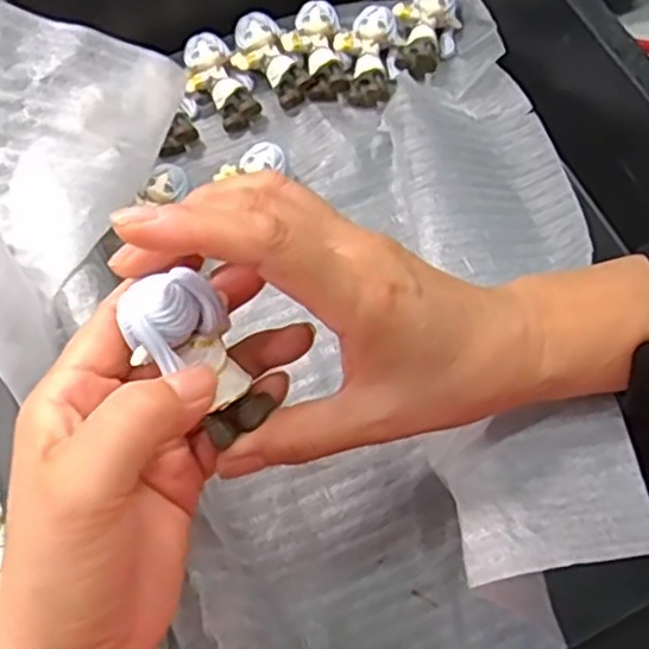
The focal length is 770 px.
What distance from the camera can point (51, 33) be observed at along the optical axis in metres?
0.371

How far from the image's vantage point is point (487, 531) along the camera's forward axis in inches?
11.23

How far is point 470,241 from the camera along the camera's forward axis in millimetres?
396

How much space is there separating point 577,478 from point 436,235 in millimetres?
158

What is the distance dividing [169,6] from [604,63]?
0.887ft

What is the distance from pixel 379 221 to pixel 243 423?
228 mm

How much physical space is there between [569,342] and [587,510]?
6.3 cm

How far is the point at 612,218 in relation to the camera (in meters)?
0.451

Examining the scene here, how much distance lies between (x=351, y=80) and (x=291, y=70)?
38mm

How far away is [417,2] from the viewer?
494 millimetres

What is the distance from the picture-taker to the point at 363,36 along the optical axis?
48.5cm

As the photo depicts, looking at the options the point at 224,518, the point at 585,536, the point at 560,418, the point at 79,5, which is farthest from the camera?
the point at 79,5

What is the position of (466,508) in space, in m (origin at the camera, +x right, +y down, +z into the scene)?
(0.055, 0.071, 0.295)

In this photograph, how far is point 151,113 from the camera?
395 millimetres

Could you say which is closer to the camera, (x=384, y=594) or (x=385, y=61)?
(x=384, y=594)

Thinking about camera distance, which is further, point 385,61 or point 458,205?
point 385,61

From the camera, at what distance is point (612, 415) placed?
11.96 inches

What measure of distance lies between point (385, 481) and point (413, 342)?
159 millimetres

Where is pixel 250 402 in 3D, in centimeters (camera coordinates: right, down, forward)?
(-2.6, 2.7, 26.7)

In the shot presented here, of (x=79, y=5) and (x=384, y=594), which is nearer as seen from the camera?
(x=384, y=594)

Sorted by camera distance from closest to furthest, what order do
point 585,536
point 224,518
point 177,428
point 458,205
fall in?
point 177,428 → point 585,536 → point 224,518 → point 458,205

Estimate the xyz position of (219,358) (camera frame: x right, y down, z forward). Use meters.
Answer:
(-0.035, 0.011, 0.258)

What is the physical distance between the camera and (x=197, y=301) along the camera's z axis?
24.7 centimetres
